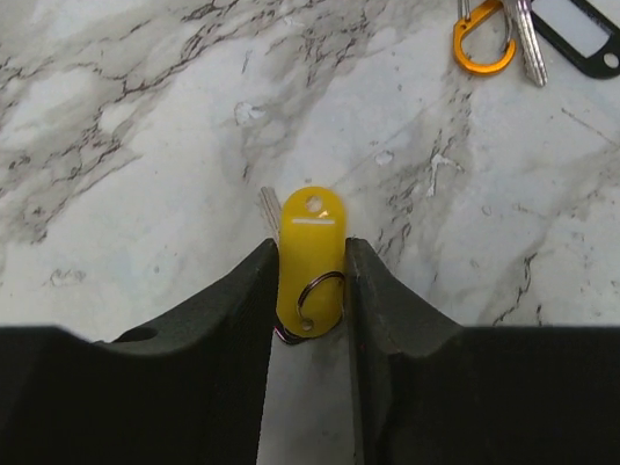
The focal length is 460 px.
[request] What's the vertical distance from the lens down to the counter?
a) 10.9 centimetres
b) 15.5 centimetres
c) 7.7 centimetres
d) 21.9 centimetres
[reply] b
